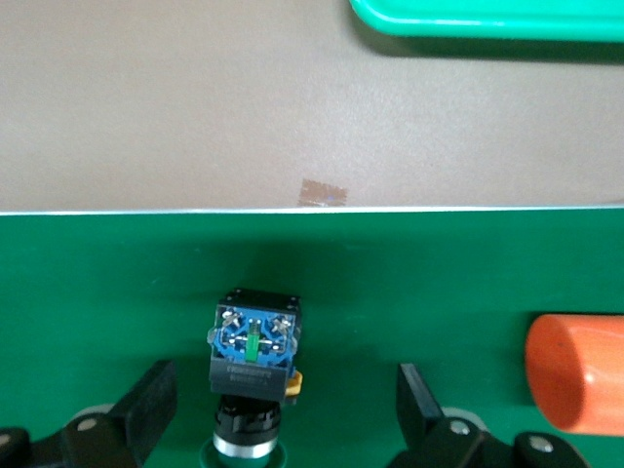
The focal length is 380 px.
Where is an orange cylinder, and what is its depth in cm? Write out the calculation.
Location: (575, 351)
Opposite edges: (574, 315), (574, 432)
Apparent span = 432 - 315 = 117 px
True span: about 4.6 cm
Distance = focal length * true span / apparent span = 380 * 4.6 / 117 = 14.9 cm
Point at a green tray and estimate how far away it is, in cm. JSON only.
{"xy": [553, 19], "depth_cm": 20.1}
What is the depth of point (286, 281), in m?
0.17
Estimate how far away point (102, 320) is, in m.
0.18
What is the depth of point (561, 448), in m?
0.09
